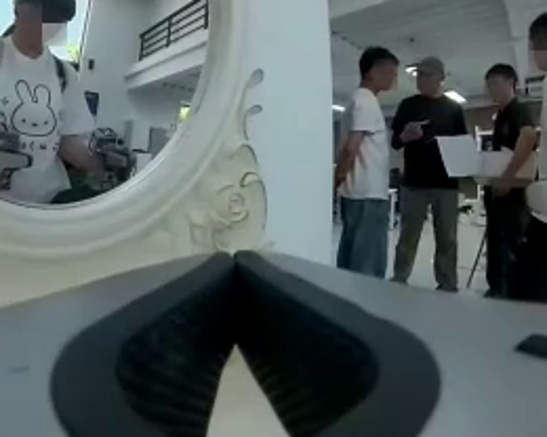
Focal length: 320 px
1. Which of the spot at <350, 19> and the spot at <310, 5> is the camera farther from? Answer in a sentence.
It would be the spot at <350, 19>.
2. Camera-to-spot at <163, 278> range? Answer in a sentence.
It's 9.8 cm away.
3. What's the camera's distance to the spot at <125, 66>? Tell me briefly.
Depth: 36.8 cm.
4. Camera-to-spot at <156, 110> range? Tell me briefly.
41.1 cm, roughly.
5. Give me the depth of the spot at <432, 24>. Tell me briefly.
Roughly 291.0 cm from the viewpoint.
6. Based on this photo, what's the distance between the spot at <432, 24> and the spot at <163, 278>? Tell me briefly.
Around 392.5 cm.
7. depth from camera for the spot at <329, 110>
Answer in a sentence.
That's 76.8 cm.
